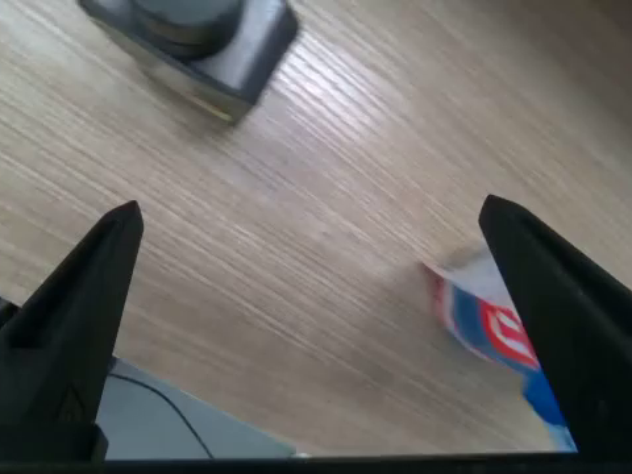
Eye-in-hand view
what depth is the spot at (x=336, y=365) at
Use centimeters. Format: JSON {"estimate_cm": 27}
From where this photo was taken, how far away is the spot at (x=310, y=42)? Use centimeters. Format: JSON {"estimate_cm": 23}
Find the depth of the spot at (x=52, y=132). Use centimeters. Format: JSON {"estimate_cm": 20}
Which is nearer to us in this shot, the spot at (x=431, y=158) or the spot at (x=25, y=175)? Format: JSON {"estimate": "spot at (x=25, y=175)"}
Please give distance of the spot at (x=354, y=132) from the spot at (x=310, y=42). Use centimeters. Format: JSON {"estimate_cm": 5}
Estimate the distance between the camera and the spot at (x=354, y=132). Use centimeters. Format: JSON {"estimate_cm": 24}
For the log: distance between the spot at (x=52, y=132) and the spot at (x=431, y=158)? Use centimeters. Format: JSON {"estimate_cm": 20}
